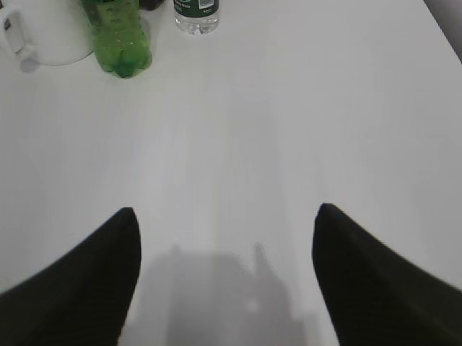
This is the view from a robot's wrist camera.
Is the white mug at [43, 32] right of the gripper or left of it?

Left

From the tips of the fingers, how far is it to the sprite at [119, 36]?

31.1 centimetres

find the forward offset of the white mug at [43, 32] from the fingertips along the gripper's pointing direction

30.1 centimetres

